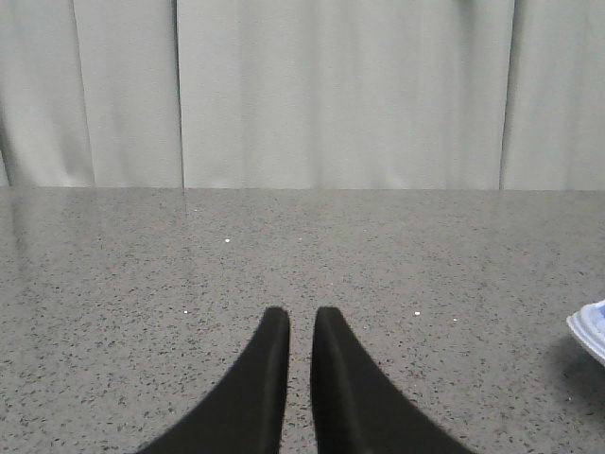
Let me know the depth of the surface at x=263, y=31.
Around 58.0 cm
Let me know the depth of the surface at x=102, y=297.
Around 35.4 cm
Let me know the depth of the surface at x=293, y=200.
Around 59.0 cm
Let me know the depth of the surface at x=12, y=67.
Around 58.7 cm
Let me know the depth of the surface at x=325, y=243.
Around 45.8 cm
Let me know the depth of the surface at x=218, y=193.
Around 61.4 cm
